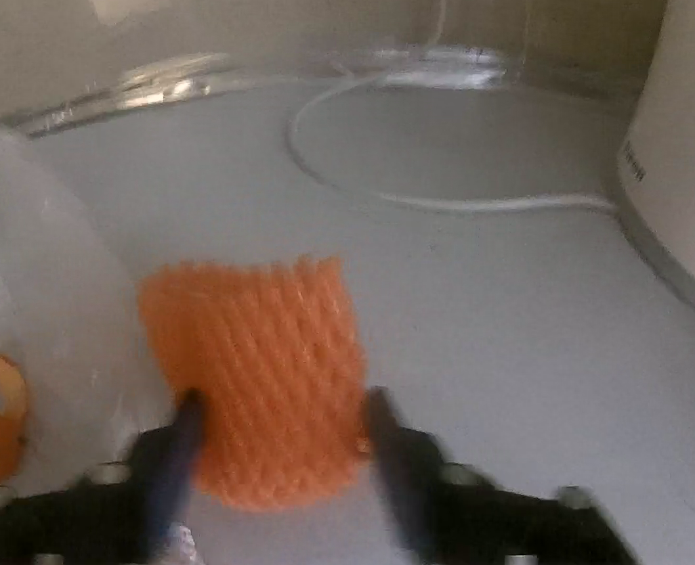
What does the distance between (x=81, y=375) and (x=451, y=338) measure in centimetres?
17.2

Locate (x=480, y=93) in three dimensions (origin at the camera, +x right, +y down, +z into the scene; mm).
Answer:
(112, -151, 292)

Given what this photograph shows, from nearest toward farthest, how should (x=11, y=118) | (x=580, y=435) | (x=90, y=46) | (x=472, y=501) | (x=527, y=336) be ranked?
1. (x=472, y=501)
2. (x=580, y=435)
3. (x=527, y=336)
4. (x=90, y=46)
5. (x=11, y=118)

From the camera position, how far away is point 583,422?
14.0 centimetres

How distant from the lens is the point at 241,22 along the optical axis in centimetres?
27.3

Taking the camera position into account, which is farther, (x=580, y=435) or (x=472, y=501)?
(x=580, y=435)

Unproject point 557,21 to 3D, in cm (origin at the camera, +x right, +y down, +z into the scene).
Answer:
(18.1, -21.0, 24.8)

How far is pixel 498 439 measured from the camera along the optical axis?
0.458 ft

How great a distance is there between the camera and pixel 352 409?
111 millimetres

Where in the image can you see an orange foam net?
[259,364]

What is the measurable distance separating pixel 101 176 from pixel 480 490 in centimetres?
30.9

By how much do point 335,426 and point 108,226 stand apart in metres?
0.200

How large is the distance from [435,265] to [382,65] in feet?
0.641

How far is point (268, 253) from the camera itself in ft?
0.653

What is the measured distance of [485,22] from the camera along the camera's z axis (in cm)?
26.2

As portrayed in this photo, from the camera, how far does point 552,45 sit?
0.266m

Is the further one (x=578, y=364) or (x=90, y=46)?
(x=90, y=46)

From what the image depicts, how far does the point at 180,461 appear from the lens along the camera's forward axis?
8.4 cm
